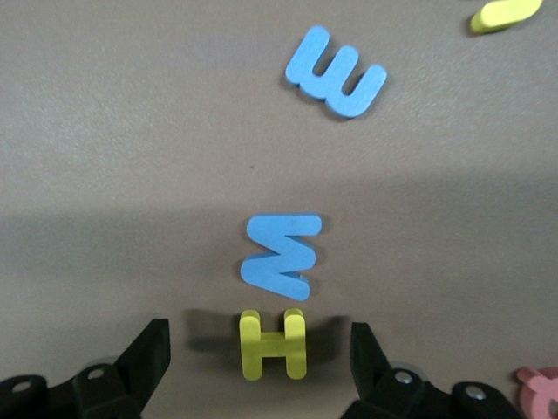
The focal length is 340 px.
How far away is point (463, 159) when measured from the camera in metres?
0.144

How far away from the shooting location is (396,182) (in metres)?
0.147

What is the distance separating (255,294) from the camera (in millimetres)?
156

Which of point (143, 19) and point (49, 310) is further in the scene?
point (49, 310)

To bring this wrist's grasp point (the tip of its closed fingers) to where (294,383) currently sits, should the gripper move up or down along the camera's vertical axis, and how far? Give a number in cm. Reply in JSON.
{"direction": "down", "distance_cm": 2.0}

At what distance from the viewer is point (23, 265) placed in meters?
0.157

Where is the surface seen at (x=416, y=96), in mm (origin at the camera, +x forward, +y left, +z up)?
(141, -56, 49)

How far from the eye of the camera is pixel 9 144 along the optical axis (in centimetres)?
14.9

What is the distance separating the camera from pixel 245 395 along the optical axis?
164 millimetres

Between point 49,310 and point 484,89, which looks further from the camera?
point 49,310

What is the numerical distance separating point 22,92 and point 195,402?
6.40 inches

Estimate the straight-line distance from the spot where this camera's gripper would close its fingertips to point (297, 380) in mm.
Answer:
26

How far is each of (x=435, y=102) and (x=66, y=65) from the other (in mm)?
157

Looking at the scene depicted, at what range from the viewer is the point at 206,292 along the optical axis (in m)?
0.157

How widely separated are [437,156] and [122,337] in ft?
0.547

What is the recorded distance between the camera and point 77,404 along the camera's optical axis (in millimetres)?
98

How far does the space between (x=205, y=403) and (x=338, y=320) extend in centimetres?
7.8

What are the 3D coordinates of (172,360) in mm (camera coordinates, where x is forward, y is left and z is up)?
(162, 53, -71)

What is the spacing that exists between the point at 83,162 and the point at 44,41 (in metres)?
0.052

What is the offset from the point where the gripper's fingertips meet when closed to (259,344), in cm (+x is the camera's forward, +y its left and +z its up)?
(-1.1, 0.0, 0.3)

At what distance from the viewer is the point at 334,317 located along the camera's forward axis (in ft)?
0.515

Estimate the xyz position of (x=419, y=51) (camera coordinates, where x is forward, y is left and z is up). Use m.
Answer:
(0.138, -0.057, 0.067)

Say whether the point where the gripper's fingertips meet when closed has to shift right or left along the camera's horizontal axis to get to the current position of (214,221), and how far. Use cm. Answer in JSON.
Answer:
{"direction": "left", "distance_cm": 2.0}
